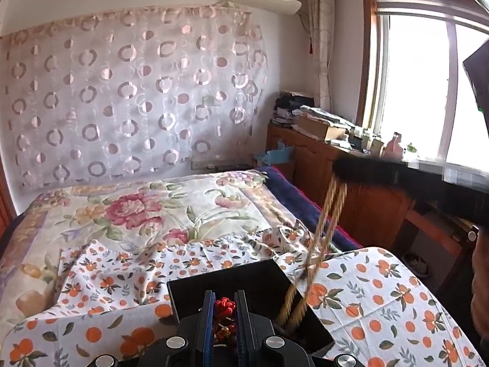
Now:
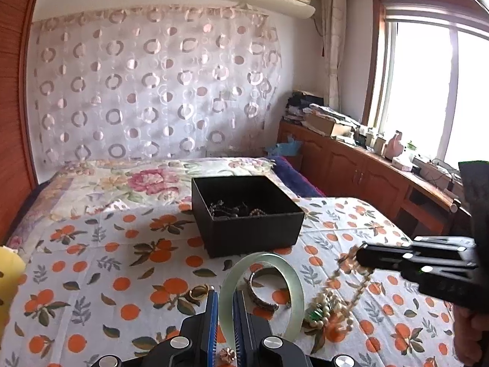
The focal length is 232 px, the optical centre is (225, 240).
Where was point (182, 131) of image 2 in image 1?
[164, 143]
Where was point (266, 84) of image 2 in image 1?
[251, 87]
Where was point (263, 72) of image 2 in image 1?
[248, 74]
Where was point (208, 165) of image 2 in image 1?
[193, 184]
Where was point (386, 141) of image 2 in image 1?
[384, 143]
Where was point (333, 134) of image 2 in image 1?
[327, 139]
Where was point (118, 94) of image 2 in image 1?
[94, 108]
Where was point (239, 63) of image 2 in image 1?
[221, 65]
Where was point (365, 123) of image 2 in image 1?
[360, 124]
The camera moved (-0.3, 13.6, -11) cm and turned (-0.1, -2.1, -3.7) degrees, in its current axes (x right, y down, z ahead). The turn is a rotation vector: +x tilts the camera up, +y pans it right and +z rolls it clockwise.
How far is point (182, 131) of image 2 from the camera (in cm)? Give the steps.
In image 1: (164, 143)
Lens distortion: too large to triangulate
Depth by eye ≈ 192.8 cm
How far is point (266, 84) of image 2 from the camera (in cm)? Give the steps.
In image 1: (251, 87)
Lens distortion: too large to triangulate
Depth by eye ≈ 182.7 cm
